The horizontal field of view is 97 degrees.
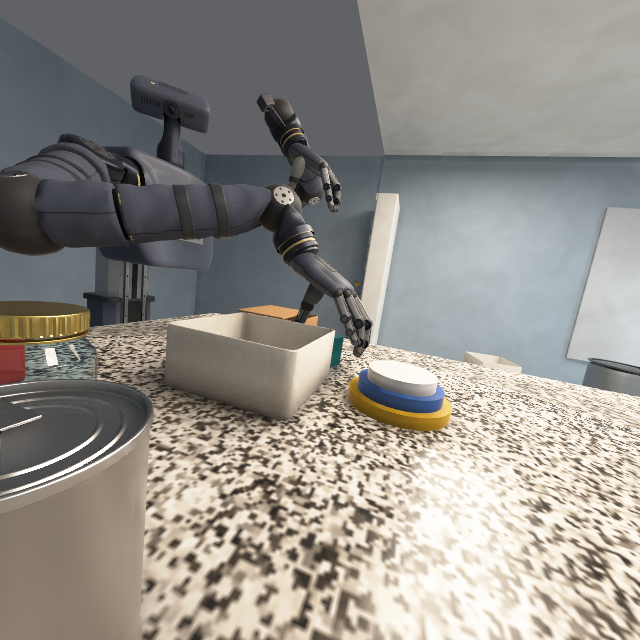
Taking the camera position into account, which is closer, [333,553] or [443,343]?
[333,553]

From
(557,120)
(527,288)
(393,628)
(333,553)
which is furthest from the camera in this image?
(527,288)

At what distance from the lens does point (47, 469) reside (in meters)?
0.065

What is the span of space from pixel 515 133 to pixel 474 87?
2.828ft

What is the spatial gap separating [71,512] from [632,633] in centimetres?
22.9

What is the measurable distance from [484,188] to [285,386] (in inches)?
154.99

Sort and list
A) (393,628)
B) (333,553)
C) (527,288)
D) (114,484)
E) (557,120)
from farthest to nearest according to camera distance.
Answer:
(527,288) → (557,120) → (333,553) → (393,628) → (114,484)

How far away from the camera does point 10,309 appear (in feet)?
0.539

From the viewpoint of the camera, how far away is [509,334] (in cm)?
335.4

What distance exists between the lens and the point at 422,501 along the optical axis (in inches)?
7.45

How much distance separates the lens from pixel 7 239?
310mm

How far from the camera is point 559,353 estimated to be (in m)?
3.223

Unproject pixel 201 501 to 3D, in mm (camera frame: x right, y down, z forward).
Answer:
(-69, 106, 165)

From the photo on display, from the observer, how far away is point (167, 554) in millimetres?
133

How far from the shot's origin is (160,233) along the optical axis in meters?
0.365

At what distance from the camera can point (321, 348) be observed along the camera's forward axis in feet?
1.089

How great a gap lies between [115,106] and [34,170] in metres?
3.920

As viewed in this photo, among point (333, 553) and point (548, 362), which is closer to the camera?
point (333, 553)

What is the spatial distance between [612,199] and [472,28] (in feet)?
8.203

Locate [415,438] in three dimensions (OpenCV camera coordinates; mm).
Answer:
(91, 113, 269)

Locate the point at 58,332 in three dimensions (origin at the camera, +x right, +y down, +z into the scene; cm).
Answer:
(-15.6, 0.7, 16.7)

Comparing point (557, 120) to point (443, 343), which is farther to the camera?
point (443, 343)
